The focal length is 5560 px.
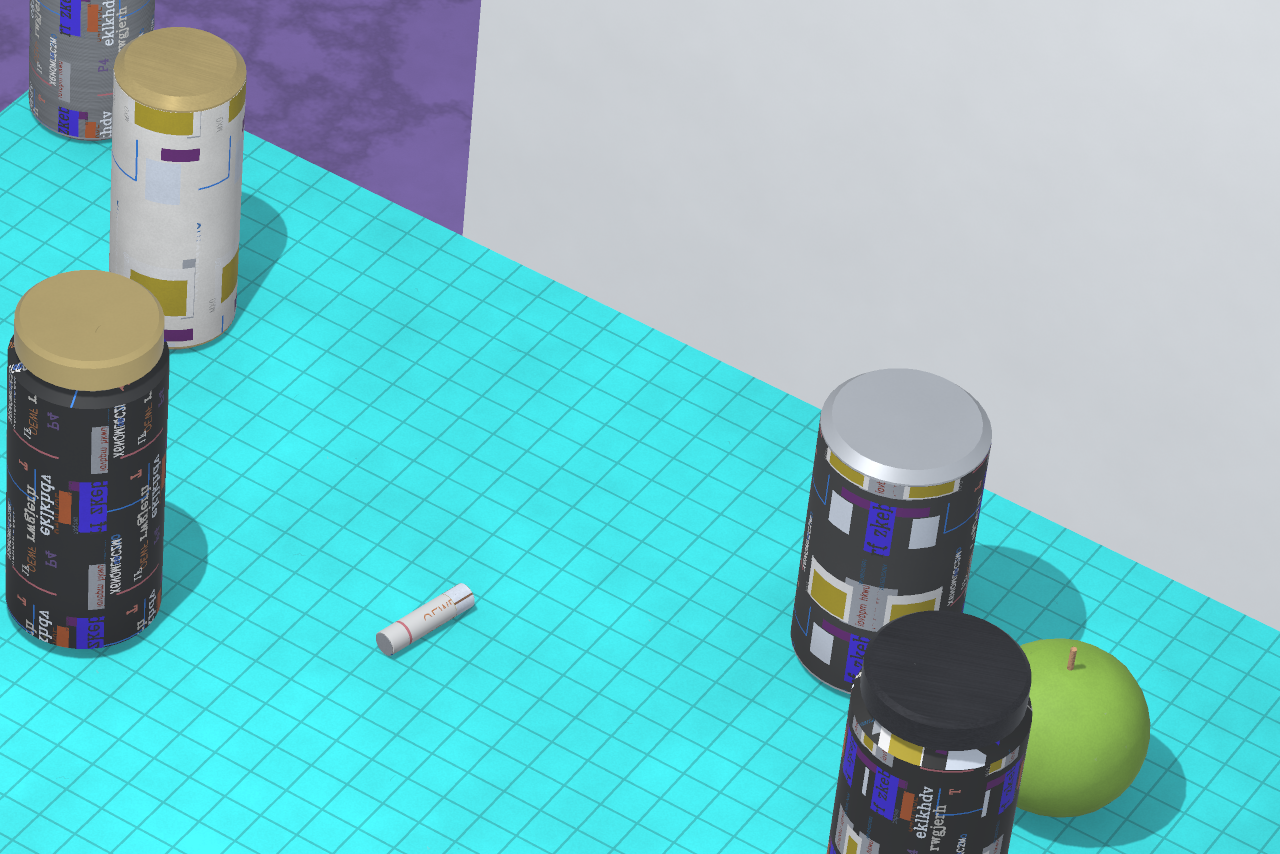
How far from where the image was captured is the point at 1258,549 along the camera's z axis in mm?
2716

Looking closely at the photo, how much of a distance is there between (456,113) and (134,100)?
1558 millimetres

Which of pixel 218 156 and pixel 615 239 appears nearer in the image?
pixel 218 156

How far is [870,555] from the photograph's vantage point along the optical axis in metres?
2.124

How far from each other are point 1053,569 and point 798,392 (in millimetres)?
604

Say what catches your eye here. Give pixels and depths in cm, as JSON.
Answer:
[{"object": "jar", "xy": [933, 739], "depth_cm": 196.7}, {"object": "battery", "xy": [425, 619], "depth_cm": 217.8}]

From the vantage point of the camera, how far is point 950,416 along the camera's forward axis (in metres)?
2.122

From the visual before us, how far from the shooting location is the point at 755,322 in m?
2.825

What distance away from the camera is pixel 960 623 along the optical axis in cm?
200.0

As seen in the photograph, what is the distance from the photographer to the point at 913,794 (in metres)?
1.983

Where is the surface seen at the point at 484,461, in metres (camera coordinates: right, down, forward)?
(-0.063, 0.014, 2.263)

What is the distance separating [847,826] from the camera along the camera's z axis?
2.017 meters

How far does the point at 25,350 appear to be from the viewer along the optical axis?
207.0cm

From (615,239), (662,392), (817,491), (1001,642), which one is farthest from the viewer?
(615,239)

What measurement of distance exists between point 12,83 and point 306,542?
5.198 ft

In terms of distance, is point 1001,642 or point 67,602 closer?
point 1001,642

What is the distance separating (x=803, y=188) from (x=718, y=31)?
91 millimetres

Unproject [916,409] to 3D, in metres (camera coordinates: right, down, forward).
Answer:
(0.106, -0.007, 2.123)
